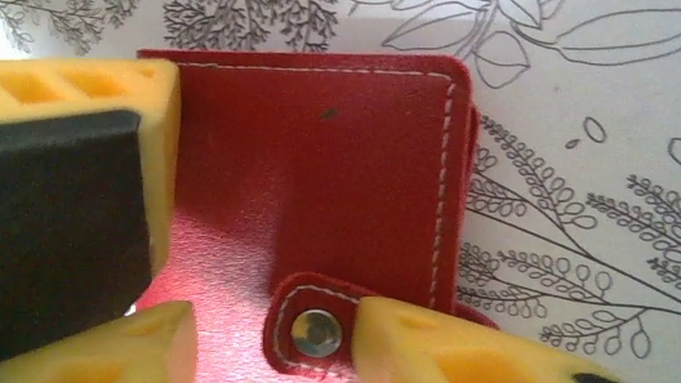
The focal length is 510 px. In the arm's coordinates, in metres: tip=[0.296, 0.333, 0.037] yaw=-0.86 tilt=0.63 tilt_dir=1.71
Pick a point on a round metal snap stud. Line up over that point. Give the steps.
Round metal snap stud: pixel (310, 332)
Where the gripper would land: (298, 306)
Error right in the image ≈ 0.002 m
Error up in the image ≈ -0.006 m
Image right, in the arm's axes = (cos(yaw), sin(yaw)) = (cos(-0.86), sin(-0.86)) = (0.652, -0.758)
Image up, in the arm's axes = (-sin(yaw), cos(yaw)) = (0.758, 0.652)
Move = error right × image right + error up × image up = 0.002 × (0.652, -0.758) + (-0.006) × (0.758, 0.652) = (-0.003, -0.005) m
Target = tip + move = (0.296, 0.333) + (-0.003, -0.005) = (0.293, 0.328) m
Length of the move = √((-0.003)² + (-0.005)²) = 0.006 m
Lined up to begin with (within 0.02 m)? 0.006 < 0.02, so yes
